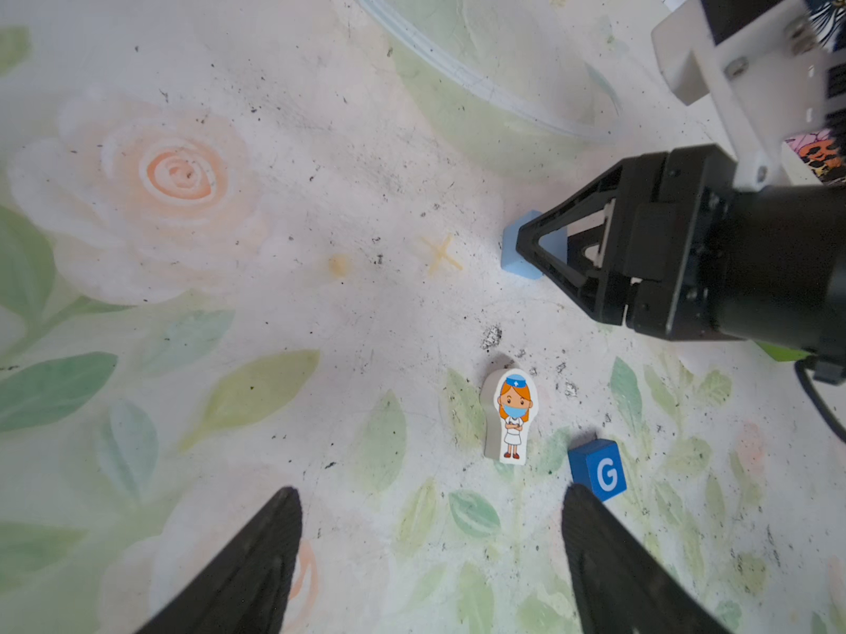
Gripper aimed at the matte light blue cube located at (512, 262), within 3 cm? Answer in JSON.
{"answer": false}

